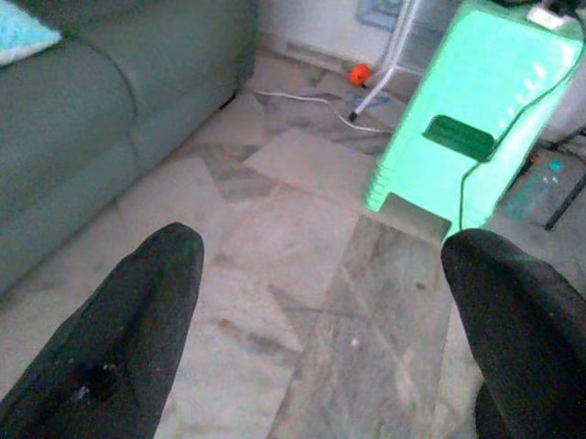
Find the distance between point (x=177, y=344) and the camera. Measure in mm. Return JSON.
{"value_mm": 84}
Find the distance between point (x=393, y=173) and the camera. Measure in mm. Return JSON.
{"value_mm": 1043}
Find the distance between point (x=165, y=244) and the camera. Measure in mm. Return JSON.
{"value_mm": 86}
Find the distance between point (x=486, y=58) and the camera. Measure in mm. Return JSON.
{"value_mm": 777}
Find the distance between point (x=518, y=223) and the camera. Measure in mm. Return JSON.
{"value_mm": 1201}
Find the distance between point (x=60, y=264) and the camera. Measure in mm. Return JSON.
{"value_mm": 928}
